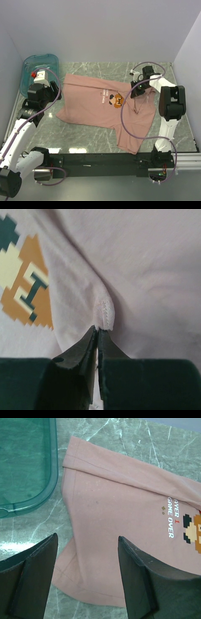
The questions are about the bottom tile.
lateral correction for the translucent teal plastic bin at (2, 459):
205 mm left
